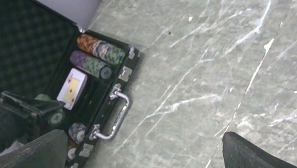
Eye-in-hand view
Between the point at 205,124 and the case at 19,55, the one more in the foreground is the point at 205,124.
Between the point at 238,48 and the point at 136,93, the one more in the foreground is the point at 238,48.
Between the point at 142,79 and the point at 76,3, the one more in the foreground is the point at 142,79.
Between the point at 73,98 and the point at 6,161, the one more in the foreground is the point at 6,161.
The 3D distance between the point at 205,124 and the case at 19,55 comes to 48.3 cm.
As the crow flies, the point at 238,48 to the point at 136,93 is 22.6 cm.
